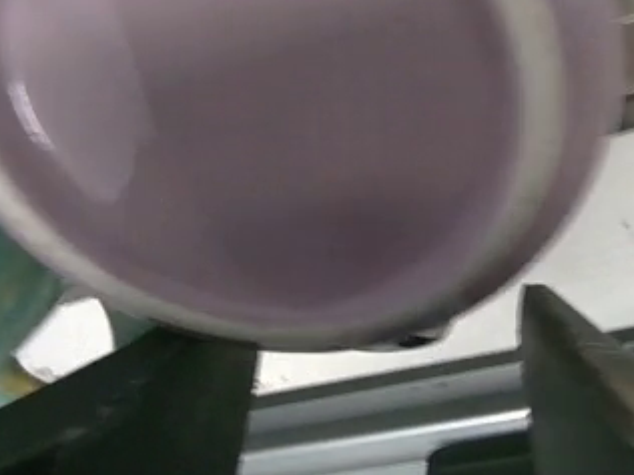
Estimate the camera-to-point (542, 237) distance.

roughly 4.1 inches

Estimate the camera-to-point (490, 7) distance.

roughly 3.4 inches

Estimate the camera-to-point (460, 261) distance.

roughly 4.1 inches

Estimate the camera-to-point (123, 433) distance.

roughly 3.5 inches

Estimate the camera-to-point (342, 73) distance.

roughly 3.7 inches

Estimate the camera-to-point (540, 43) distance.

roughly 3.4 inches

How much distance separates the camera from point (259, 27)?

roughly 3.7 inches

